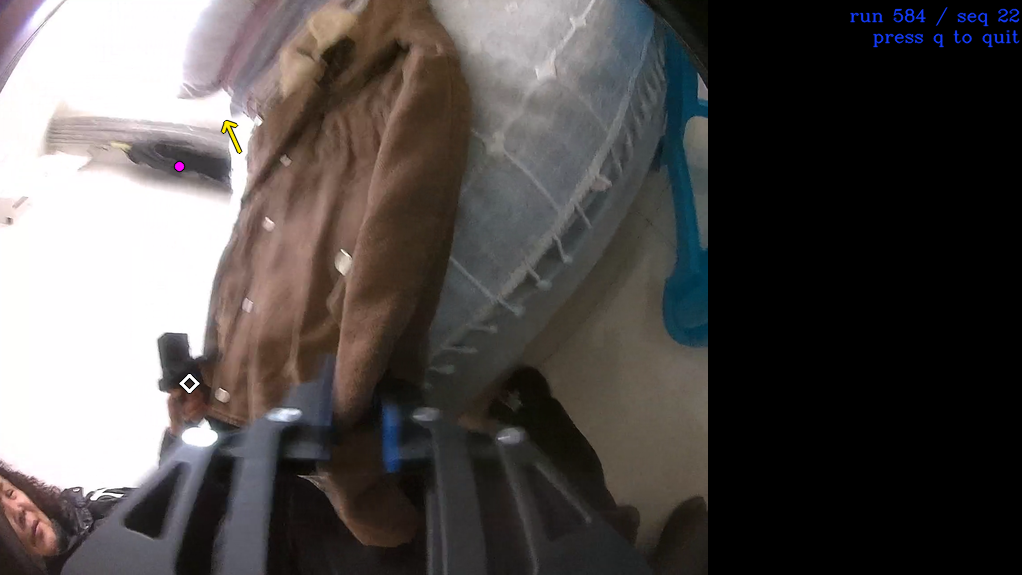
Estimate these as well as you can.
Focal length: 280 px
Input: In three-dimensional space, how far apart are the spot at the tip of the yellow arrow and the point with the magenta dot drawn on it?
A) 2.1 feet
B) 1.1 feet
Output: A)
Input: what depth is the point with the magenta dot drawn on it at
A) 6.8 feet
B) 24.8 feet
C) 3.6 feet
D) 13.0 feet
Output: A)
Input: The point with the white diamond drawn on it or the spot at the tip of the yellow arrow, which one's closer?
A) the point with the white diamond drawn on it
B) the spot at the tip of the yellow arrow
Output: A)
